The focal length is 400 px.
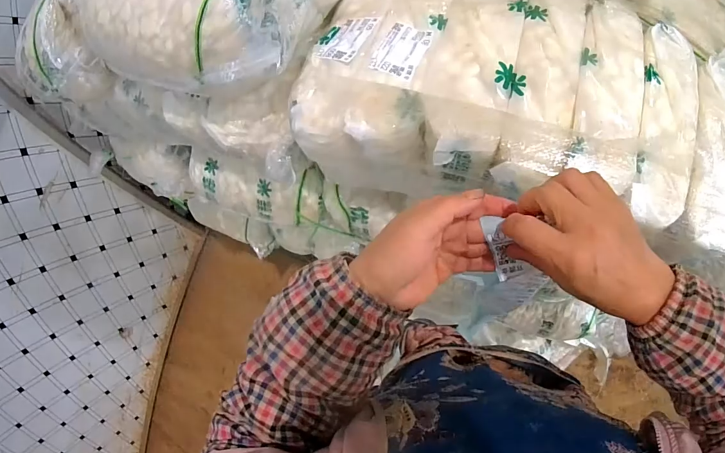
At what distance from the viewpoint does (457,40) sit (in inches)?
14.31

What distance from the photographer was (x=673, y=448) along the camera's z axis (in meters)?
0.180

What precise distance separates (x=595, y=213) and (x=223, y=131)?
41.3 cm

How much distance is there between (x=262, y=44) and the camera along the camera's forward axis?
0.360 m

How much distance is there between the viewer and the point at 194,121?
46.8 centimetres

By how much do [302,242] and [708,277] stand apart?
805mm

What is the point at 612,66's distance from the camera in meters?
0.322

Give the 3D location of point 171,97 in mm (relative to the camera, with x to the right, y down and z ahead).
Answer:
(-260, -166, 460)

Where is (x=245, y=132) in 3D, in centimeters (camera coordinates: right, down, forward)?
(-14.4, -11.1, 45.6)

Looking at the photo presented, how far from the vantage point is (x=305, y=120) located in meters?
0.397

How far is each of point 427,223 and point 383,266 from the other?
39 mm

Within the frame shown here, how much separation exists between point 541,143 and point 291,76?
0.303 meters

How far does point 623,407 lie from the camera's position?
3.250 feet

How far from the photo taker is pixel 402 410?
0.898ft

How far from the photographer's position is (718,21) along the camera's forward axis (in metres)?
0.357

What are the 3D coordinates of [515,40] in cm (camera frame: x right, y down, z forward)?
(14.7, -19.5, 35.4)

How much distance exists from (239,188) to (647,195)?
57.4 centimetres

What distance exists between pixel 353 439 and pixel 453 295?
2.379 ft
